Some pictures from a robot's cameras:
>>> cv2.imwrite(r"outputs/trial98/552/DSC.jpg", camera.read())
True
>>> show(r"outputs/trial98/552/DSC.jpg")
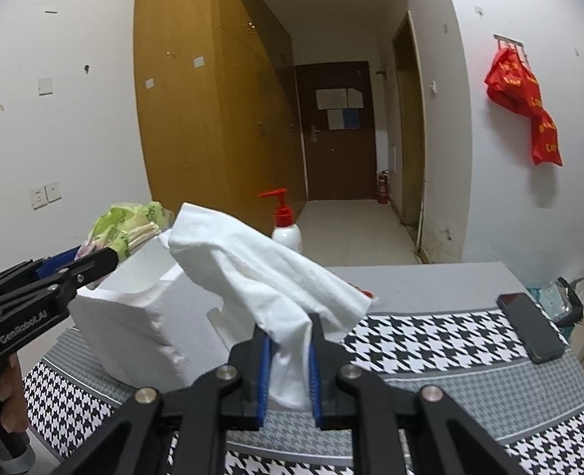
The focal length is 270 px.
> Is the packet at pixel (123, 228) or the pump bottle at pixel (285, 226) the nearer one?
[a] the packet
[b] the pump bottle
[a]
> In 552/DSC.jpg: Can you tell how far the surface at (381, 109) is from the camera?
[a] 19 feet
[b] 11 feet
[b]
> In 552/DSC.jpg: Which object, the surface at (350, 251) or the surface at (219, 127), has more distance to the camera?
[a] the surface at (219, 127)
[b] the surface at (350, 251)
[b]
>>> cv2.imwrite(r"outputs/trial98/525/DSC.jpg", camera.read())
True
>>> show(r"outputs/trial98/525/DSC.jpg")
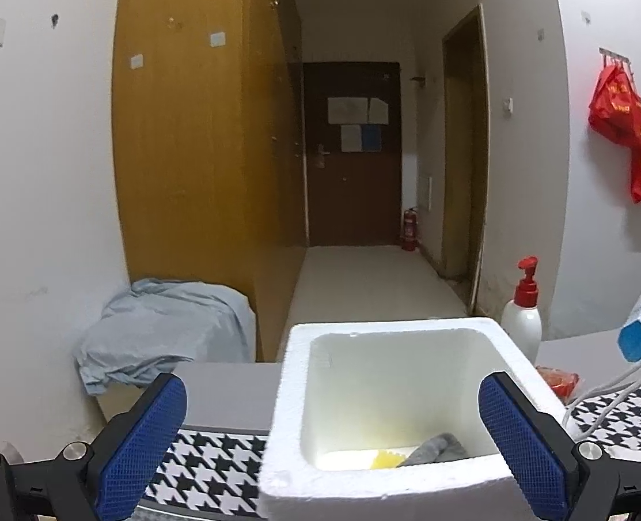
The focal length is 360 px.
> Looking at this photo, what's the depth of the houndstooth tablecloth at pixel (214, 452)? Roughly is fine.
1 foot.
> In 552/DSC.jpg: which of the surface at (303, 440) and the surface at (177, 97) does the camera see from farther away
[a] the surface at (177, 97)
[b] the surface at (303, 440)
[a]
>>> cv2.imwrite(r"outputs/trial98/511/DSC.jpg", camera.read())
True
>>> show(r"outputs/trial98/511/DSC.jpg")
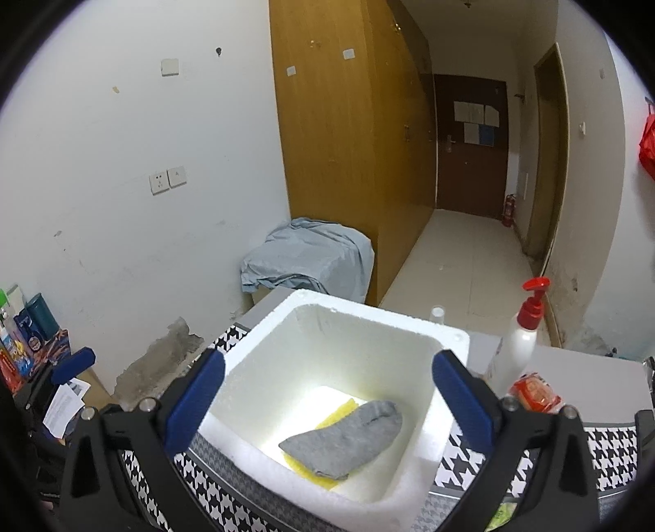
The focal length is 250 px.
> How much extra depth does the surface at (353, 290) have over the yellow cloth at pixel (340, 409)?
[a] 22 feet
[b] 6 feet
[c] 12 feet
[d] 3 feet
[d]
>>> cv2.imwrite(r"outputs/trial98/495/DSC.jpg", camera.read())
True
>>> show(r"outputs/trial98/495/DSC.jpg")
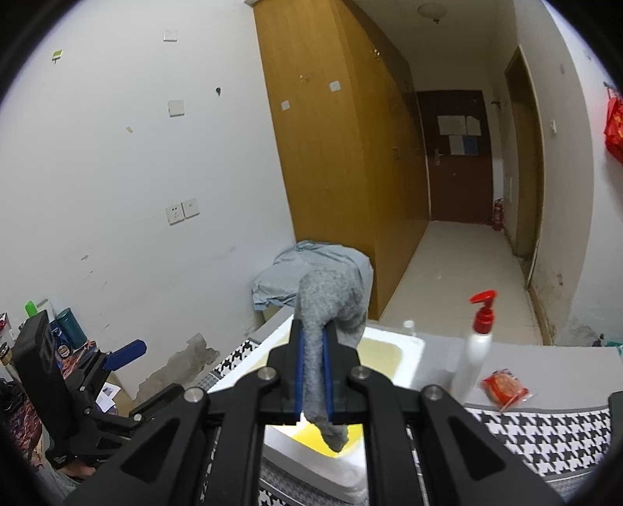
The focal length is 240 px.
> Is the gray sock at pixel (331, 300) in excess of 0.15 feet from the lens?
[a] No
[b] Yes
[b]
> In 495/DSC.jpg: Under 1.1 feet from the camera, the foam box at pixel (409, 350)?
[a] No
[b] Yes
[b]
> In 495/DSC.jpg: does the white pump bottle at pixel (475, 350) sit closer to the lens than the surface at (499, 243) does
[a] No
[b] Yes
[b]
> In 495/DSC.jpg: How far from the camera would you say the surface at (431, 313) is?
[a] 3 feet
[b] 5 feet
[b]
